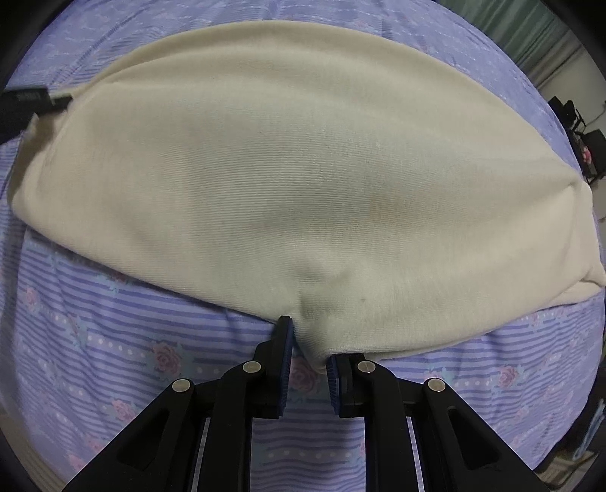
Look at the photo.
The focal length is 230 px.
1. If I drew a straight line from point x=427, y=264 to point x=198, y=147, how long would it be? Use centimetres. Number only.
13.3
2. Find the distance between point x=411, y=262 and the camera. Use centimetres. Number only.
10.9
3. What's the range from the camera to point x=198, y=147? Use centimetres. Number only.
10.2
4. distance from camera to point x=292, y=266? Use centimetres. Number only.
10.6
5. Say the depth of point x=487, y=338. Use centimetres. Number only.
11.8
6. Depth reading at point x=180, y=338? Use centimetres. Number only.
10.7
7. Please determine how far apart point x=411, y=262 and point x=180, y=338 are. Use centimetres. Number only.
12.7
